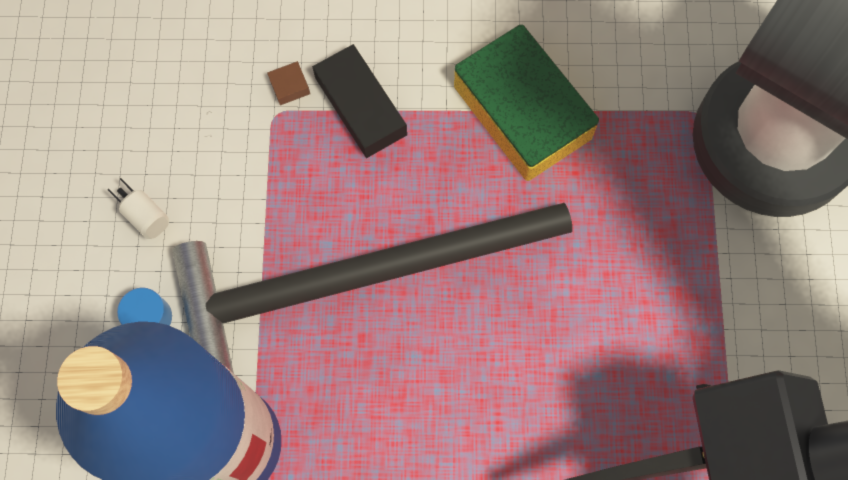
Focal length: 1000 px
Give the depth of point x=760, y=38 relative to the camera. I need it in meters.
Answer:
I'd estimate 0.449 meters.
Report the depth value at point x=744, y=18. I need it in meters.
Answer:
Point x=744, y=18 sits about 0.864 meters away.
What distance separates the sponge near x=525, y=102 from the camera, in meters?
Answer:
Looks like 0.801 meters.
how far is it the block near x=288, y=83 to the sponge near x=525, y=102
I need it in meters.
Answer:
Straight line: 0.198 meters.
